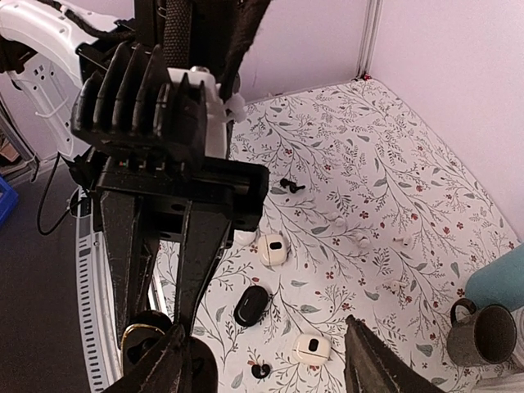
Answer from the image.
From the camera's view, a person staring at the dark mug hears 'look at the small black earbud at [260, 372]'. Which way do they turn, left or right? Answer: left
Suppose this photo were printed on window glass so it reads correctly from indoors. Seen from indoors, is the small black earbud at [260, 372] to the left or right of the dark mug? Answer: left
